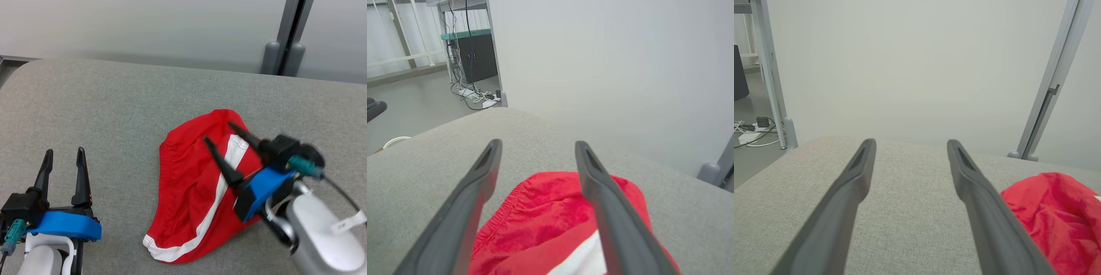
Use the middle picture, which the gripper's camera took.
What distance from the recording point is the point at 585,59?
0.657 m

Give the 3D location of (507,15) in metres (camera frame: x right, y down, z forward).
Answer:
(-0.194, -0.550, 0.819)

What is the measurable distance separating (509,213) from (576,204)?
0.272 ft

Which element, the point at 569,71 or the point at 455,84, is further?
the point at 455,84

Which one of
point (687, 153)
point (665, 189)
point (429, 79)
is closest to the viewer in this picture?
point (665, 189)

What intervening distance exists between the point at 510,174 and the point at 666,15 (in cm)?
52.5

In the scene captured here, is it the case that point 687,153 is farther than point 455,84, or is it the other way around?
point 455,84

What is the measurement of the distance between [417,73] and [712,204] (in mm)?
3161

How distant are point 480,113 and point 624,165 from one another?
0.431m

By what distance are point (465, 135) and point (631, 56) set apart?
1.668 ft

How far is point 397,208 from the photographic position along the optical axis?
0.264 meters

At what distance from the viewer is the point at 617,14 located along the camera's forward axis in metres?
0.530

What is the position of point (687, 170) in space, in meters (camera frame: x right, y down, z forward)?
(0.409, 0.098, 0.577)

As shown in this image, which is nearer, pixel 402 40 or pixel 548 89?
pixel 548 89

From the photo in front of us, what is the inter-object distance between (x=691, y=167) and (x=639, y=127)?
0.602ft

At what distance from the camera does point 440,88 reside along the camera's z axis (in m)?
2.085

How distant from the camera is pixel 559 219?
210 mm

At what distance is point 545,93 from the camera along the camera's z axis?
86.1 cm

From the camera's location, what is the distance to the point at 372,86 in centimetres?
216.4

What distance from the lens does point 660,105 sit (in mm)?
554

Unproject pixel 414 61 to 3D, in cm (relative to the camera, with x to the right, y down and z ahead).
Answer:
(-179.4, -101.4, 233.2)

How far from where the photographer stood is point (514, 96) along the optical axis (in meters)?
1.044

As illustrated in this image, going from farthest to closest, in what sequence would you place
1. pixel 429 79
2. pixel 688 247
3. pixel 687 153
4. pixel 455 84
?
1. pixel 429 79
2. pixel 455 84
3. pixel 687 153
4. pixel 688 247
